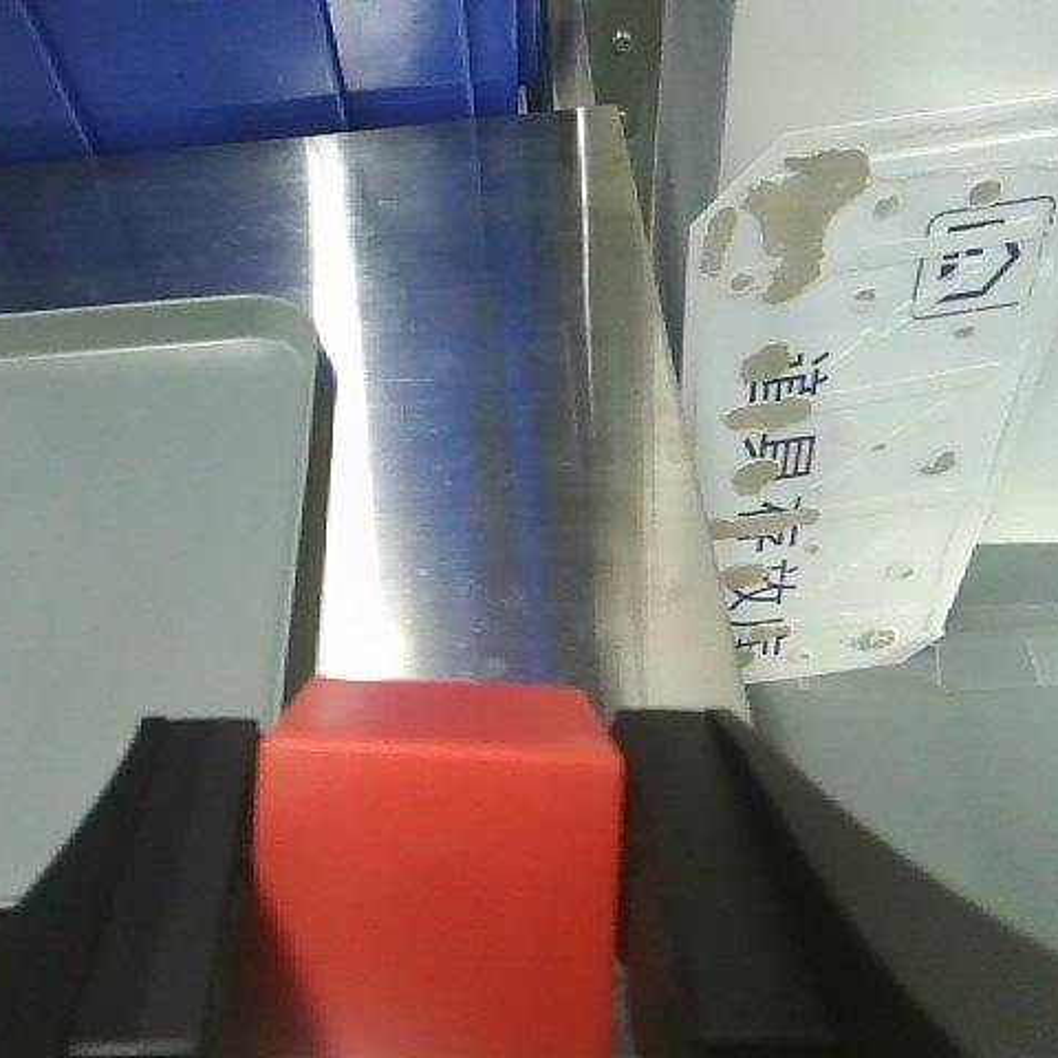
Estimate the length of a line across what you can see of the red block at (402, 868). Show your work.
Physical size ≈ 3.2 cm
Edge pixels: (254, 868), (620, 868)
Size in the image = 620 − 254 = 366 px
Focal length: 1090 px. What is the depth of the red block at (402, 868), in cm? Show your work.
Distance = focal length × physical size ÷ size in the image = 1090 × 3.2 ÷ 366 = 9.5 cm
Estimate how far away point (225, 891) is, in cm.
8.5
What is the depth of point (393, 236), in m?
0.488
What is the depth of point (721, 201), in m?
0.786
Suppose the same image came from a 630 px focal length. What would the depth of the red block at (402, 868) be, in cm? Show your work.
Distance = focal length × physical size ÷ size in the image = 630 × 3.2 ÷ 366 = 5.5 cm
